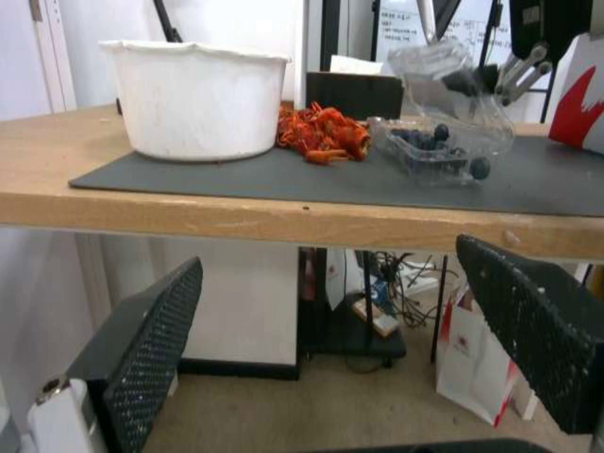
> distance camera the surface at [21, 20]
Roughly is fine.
around 65 centimetres
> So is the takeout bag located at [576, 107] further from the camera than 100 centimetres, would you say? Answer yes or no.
no
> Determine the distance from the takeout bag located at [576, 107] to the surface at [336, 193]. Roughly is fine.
around 51 centimetres
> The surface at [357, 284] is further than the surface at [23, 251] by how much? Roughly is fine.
around 73 centimetres
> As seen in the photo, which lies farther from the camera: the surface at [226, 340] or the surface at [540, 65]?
the surface at [226, 340]
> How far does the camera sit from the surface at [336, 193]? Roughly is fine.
around 28 centimetres
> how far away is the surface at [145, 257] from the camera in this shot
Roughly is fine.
around 99 centimetres
